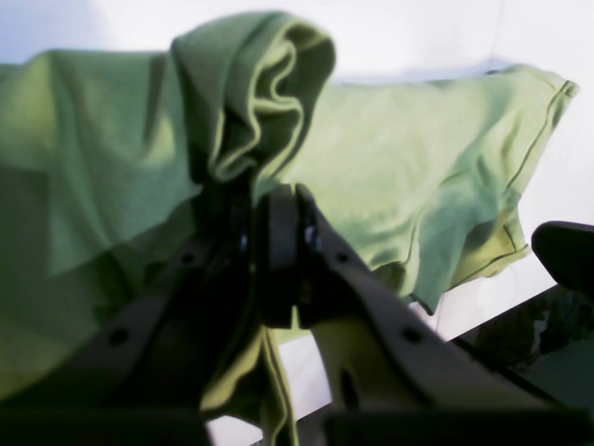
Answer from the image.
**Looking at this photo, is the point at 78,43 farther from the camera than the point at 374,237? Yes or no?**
No.

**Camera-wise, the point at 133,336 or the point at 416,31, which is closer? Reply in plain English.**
Looks like the point at 133,336.

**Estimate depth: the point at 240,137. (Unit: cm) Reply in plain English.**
The point at 240,137 sits about 11.6 cm away.

